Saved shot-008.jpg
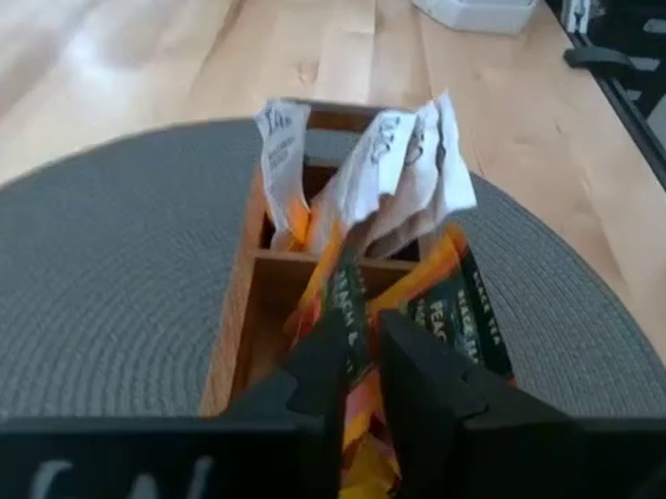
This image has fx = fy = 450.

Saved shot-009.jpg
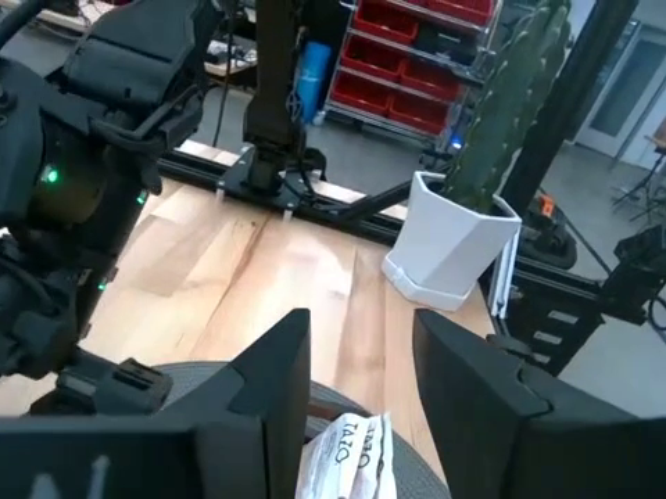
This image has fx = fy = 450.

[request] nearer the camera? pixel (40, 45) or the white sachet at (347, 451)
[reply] the white sachet at (347, 451)
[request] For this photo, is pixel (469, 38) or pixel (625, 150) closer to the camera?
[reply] pixel (469, 38)
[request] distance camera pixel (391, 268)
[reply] about 607 mm
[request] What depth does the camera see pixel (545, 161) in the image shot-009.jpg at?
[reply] about 607 mm
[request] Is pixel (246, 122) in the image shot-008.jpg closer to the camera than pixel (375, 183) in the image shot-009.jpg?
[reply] yes
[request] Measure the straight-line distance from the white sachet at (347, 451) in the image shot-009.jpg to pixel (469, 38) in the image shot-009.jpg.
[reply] about 4404 mm
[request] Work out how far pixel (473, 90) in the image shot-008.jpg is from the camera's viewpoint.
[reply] about 366 mm
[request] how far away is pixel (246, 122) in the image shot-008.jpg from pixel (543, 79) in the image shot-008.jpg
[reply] about 260 mm
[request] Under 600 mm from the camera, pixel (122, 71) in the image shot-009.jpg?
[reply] yes
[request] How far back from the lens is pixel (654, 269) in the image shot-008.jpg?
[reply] about 252 mm
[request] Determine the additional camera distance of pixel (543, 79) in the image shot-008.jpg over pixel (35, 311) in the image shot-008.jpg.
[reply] about 189 mm
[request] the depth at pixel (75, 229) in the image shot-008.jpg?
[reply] about 234 mm
